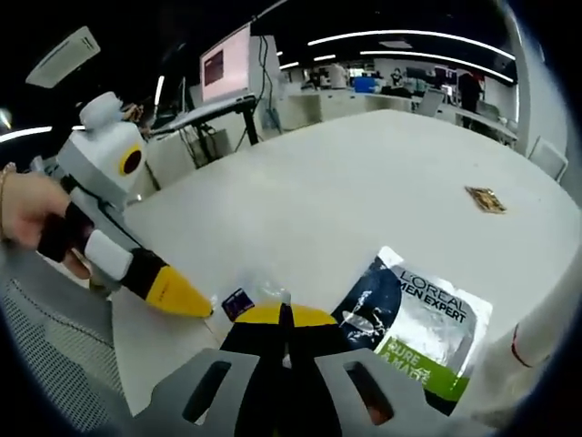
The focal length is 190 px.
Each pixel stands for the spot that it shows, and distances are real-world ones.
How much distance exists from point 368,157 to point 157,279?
341 millimetres

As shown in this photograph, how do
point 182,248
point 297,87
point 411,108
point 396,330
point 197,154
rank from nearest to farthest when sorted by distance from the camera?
point 396,330, point 182,248, point 197,154, point 411,108, point 297,87

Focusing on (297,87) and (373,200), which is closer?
(373,200)

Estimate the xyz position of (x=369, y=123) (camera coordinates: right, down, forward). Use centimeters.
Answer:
(26.3, -31.2, 52.5)

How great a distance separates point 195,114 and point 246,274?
18.68 inches

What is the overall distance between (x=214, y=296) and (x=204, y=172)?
319mm

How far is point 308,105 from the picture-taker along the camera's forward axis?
10.107 ft

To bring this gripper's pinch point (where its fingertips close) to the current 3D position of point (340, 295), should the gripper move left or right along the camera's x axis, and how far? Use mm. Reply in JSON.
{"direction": "right", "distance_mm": 26}

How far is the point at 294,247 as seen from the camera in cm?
17.4

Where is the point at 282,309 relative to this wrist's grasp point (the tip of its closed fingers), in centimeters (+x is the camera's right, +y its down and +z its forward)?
(-1.4, -0.6, -3.0)

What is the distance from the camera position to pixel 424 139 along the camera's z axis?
0.371 meters

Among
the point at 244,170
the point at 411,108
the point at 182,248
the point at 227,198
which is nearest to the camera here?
the point at 182,248

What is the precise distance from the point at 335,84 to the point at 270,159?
13.463ft

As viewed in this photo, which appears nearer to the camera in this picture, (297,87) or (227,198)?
(227,198)

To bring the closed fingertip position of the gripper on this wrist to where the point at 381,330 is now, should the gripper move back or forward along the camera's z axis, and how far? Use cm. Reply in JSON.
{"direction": "back", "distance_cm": 3.1}

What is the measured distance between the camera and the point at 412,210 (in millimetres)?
182

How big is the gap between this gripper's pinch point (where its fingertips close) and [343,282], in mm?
32

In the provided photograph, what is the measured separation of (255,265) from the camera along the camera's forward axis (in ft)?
0.537

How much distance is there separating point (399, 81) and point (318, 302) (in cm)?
537.8

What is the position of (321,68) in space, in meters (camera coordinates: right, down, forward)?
(0.809, -3.661, 3.555)

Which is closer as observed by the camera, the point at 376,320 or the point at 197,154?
the point at 376,320

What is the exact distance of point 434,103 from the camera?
118.2cm

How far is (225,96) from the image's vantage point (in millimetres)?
516

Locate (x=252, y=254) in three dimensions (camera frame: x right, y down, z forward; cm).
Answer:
(-3.3, 3.2, 17.5)

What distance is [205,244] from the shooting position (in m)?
0.197

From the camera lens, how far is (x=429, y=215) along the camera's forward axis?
0.171 meters

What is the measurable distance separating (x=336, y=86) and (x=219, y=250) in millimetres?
4319
